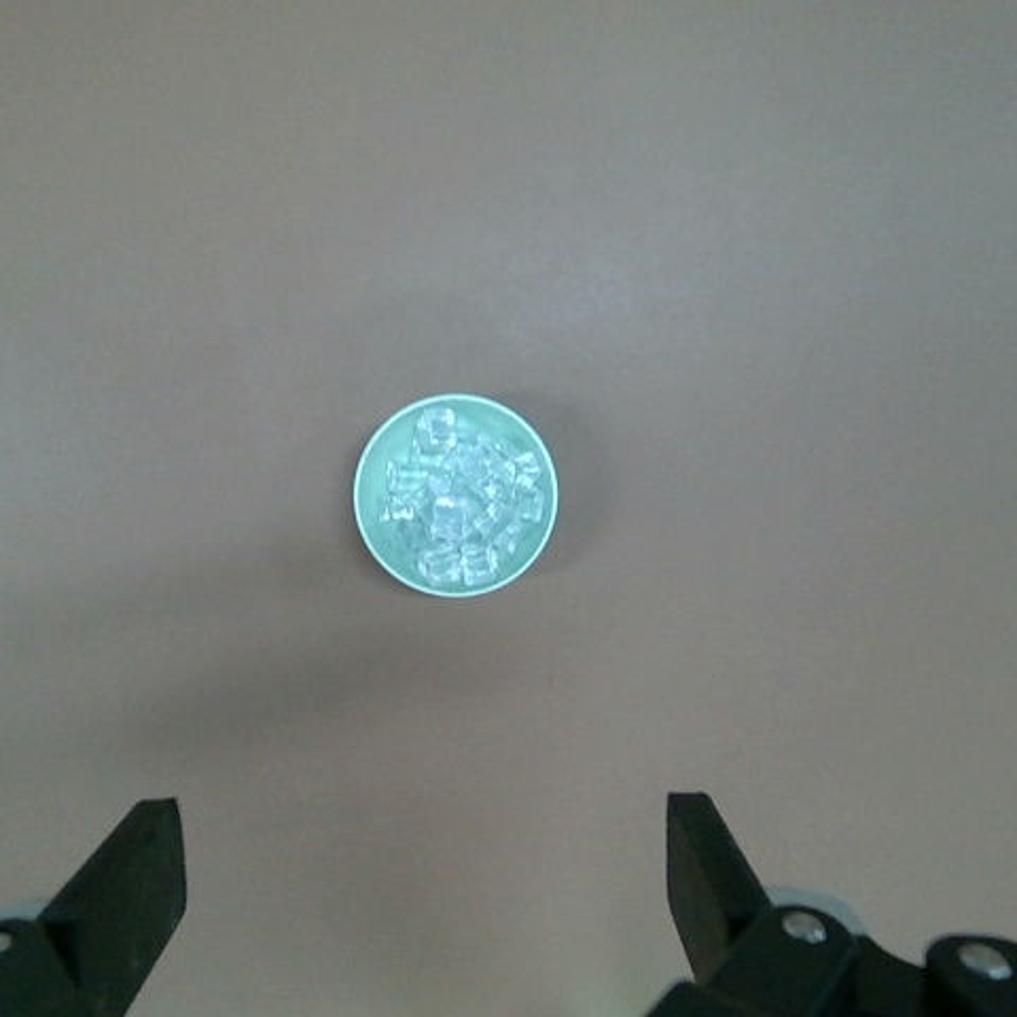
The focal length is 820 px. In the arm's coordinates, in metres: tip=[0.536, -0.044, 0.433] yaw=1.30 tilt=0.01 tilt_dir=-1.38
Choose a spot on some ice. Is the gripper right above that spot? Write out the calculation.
Ice: pixel (458, 507)
Where the gripper would land: (463, 529)
Offset right in the picture ≈ -0.003 m
Offset up in the picture ≈ 0.015 m
Picture right, in the arm's axes = (cos(yaw), sin(yaw)) = (cos(1.30), sin(1.30)) = (0.267, 0.964)
Picture up, in the arm's axes = (-sin(yaw), cos(yaw)) = (-0.964, 0.267)
Move = offset right × picture right + offset up × picture up = -0.003 × (0.267, 0.964) + 0.015 × (-0.964, 0.267) = (-0.015, 0.001) m
Target = tip + move = (0.536, -0.044) + (-0.015, 0.001) = (0.521, -0.043) m
Length of the move = √((-0.015)² + 0.001²) = 0.015 m
Lined up (within 0.02 m)? 0.015 < 0.02, so yes
